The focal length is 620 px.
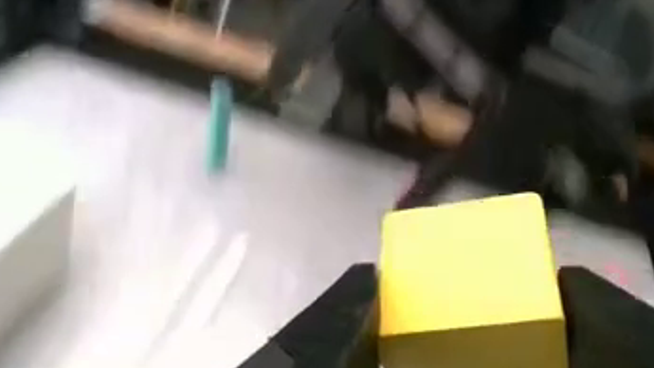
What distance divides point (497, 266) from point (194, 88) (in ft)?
2.197

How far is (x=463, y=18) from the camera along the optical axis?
0.228 m

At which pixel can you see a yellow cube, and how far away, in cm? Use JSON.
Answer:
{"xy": [472, 306], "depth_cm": 9.6}

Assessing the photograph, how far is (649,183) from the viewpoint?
0.686m

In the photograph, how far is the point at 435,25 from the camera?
0.752 feet

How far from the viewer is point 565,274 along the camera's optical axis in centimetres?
9.8

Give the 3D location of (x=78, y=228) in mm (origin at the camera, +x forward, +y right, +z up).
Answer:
(518, -197, -36)

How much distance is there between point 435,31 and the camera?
229mm

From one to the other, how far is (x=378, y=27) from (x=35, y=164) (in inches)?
12.39

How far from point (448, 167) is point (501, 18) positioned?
0.063 m

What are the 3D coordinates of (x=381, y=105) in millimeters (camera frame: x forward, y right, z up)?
(718, 66, 92)

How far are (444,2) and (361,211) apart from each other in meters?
0.391

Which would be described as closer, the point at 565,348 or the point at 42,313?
the point at 565,348

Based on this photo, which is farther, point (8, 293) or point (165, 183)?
point (165, 183)

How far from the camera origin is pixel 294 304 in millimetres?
492

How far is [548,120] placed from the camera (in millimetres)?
211

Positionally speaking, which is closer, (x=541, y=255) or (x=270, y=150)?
(x=541, y=255)

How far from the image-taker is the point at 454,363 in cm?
9.9
